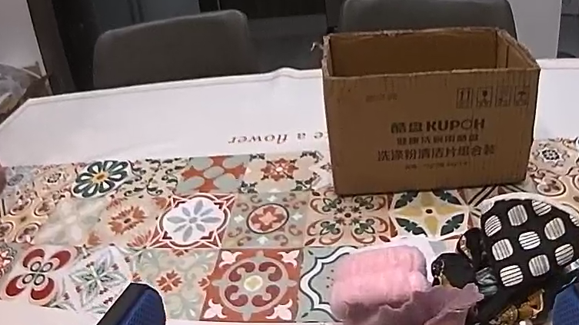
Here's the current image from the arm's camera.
The cardboard box located at column 421, row 107: how wide?
Answer: 227 mm
Distance of the cardboard box located at column 421, row 107 from the lens?
Answer: 489 mm
